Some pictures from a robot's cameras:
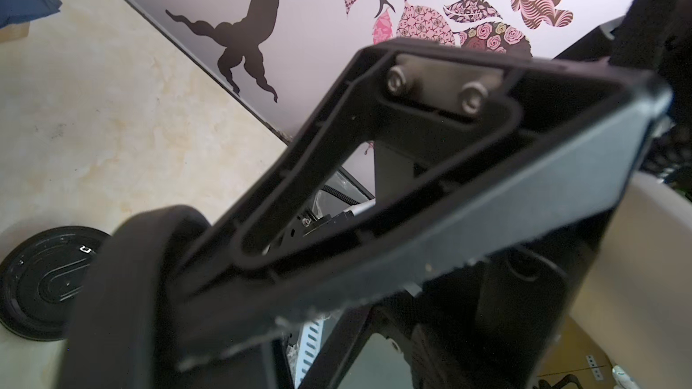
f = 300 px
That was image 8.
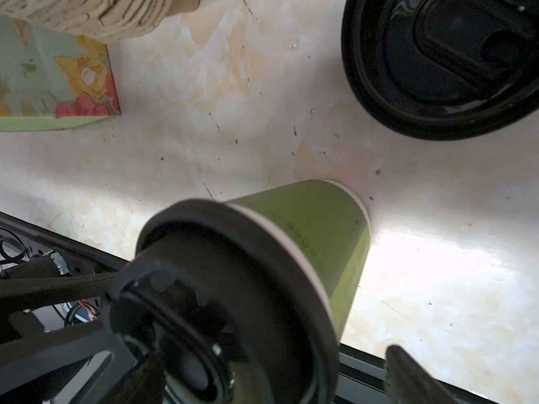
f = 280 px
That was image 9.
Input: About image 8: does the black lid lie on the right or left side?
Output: Left.
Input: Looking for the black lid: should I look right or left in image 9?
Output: Right.
